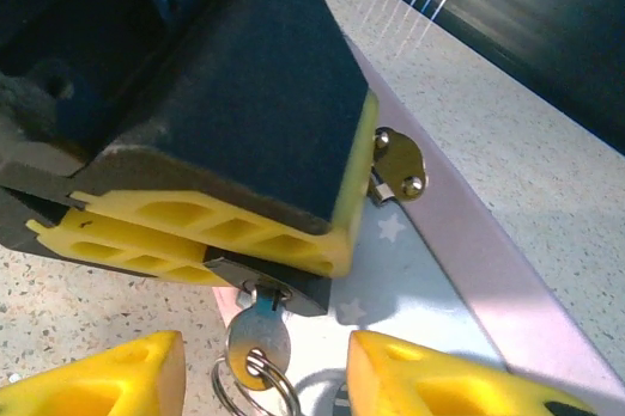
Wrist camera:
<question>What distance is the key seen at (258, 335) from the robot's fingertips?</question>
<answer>Something like 0.4 centimetres.</answer>
